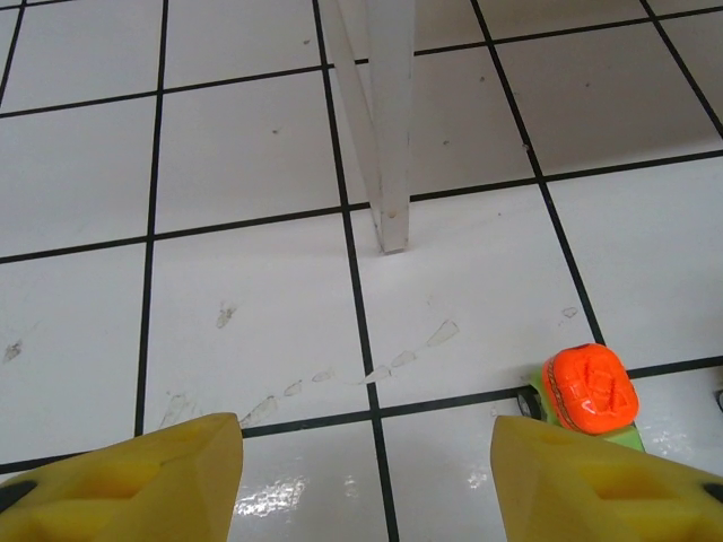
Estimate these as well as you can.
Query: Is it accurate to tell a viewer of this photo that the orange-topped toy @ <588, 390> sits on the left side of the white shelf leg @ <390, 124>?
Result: no
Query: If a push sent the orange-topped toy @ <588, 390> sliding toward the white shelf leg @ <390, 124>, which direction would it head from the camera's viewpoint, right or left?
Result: left
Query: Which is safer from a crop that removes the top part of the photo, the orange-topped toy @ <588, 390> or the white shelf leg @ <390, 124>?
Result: the orange-topped toy
